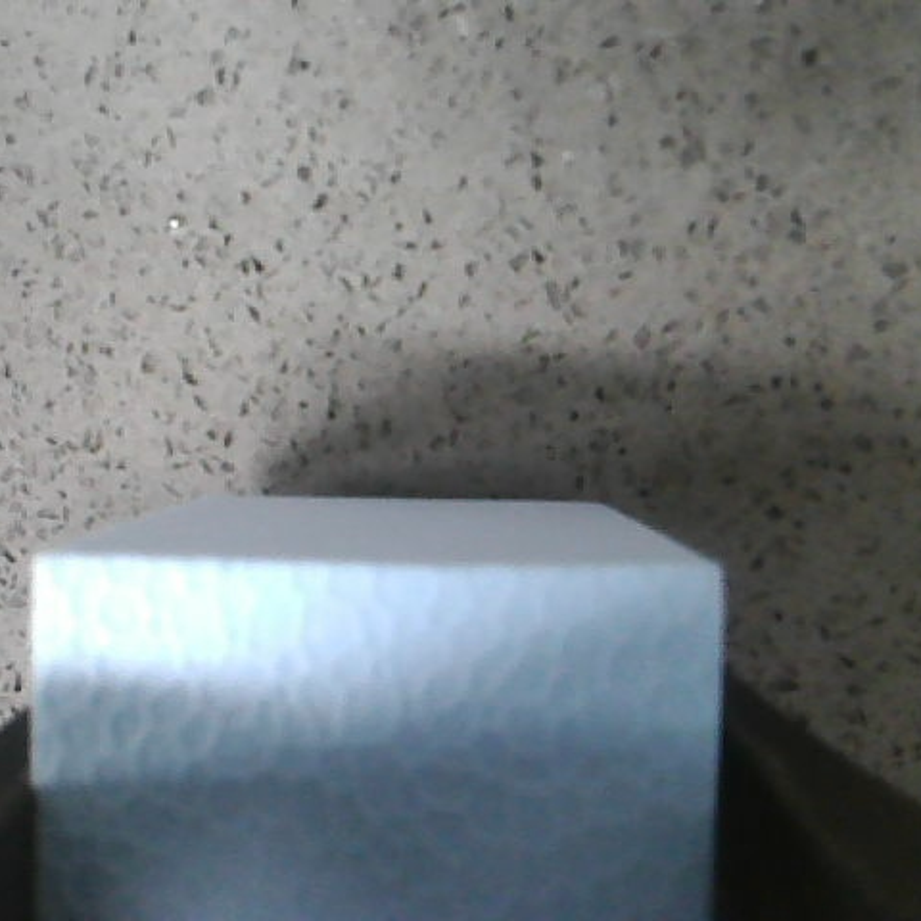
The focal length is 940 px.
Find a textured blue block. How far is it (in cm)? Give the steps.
Pixel: (317, 708)
Opposite edges: (33, 708), (718, 708)
Apparent size = 718 - 33 = 685 px
True size ~ 5.7 cm
Depth = focal length * true size / apparent size = 940 * 5.7 / 685 = 7.8 cm
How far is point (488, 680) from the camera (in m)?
0.077
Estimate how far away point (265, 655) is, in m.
0.077
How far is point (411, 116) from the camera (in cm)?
14.6
